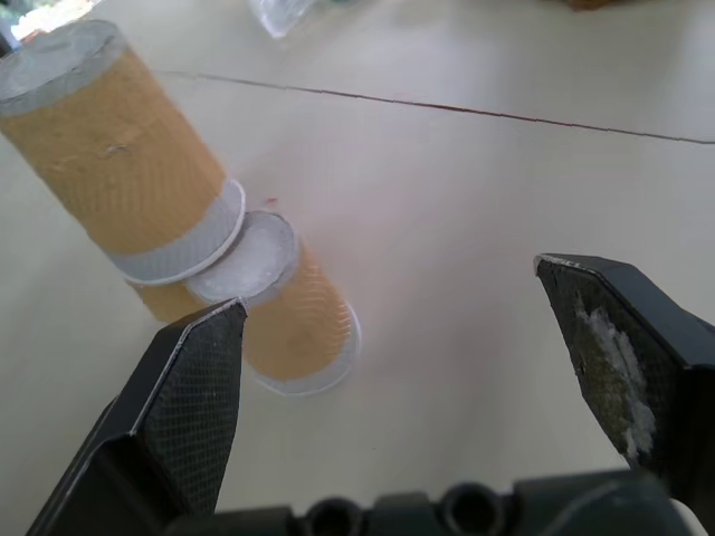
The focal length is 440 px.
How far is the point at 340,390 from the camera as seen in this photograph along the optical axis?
0.747 feet

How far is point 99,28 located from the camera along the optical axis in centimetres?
15.1

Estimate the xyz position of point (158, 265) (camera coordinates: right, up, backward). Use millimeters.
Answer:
(-80, 1, -181)

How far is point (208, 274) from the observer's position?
0.19 meters

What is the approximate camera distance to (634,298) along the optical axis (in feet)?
0.22

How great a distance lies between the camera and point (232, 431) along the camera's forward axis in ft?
0.28

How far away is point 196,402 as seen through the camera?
0.236 feet

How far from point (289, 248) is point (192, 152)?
0.179ft

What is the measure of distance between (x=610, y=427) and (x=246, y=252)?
0.496 feet

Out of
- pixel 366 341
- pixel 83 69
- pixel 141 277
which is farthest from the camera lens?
pixel 366 341

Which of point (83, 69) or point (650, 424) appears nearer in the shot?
point (650, 424)

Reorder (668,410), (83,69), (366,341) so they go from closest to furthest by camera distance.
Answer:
1. (668,410)
2. (83,69)
3. (366,341)

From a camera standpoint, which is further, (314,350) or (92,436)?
(314,350)

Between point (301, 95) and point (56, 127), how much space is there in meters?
0.29

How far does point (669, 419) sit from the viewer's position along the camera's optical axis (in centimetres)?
6.1

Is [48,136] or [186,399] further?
[48,136]

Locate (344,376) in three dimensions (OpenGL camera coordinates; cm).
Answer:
(-0.4, -5.7, -23.1)

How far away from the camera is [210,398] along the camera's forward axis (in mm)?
78

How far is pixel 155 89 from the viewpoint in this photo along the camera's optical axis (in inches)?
6.23

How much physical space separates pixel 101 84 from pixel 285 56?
35.0cm

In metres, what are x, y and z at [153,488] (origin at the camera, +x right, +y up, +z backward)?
(-0.028, -0.032, -0.063)

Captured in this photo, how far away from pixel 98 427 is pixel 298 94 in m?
0.39

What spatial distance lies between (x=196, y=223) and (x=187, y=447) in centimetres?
12.7
